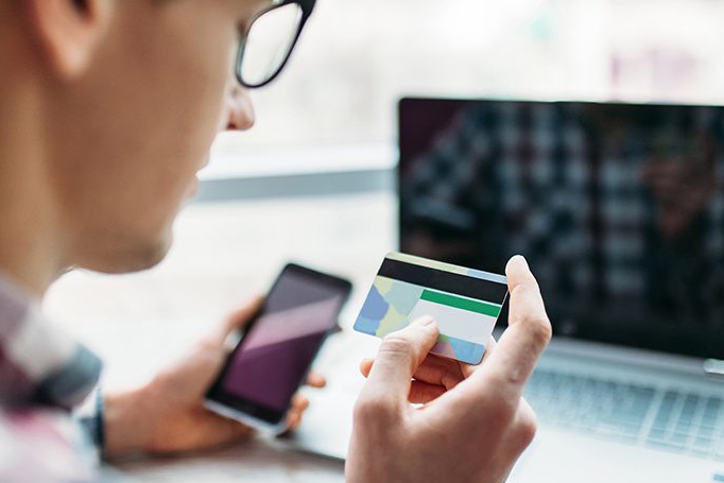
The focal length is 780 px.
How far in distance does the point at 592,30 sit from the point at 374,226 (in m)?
0.56

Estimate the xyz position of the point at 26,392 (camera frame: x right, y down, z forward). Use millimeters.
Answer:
(-183, 82, 431)

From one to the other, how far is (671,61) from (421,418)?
1193 mm

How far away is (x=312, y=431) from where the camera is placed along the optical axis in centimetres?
82

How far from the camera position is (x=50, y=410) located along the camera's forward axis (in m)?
0.45

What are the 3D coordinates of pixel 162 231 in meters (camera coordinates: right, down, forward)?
(-0.13, -0.01, 0.52)

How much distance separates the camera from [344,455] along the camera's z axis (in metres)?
0.77

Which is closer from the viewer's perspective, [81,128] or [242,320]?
[81,128]

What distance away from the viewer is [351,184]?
142 centimetres

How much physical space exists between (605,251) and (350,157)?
0.62 m

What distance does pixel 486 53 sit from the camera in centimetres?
147

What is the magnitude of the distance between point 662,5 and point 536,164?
69 cm

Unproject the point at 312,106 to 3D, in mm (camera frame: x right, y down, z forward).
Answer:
(-93, -254, 1465)

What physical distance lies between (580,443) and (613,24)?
953 millimetres

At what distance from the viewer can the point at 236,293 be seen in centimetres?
126

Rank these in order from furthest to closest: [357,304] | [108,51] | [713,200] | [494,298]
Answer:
[357,304] → [713,200] → [494,298] → [108,51]

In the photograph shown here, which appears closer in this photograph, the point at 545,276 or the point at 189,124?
the point at 189,124

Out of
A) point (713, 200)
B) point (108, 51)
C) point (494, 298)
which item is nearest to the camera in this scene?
point (108, 51)

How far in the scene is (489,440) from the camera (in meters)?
0.54

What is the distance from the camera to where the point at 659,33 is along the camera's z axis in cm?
146

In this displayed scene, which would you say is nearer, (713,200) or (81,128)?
(81,128)

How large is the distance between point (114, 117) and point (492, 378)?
0.30 metres

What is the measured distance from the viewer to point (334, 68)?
1.44 metres
